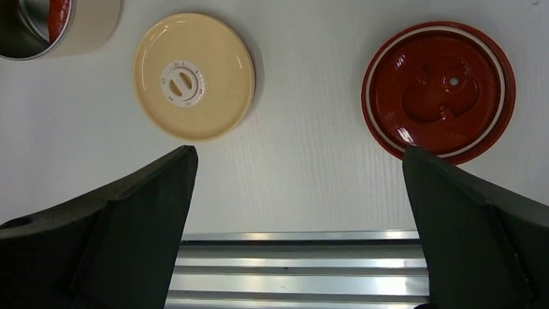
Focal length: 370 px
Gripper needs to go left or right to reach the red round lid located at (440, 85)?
The red round lid located at (440, 85) lies to the gripper's right.
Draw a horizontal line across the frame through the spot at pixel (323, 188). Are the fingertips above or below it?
The fingertips appear above the spot at pixel (323, 188) in the frame.
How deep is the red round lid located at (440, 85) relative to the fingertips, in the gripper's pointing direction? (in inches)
Moving straight along its axis, the tool tip reaches the level of the red round lid located at (440, 85) after 4.8 inches.
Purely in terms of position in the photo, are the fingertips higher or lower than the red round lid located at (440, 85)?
The fingertips are lower in the photo.
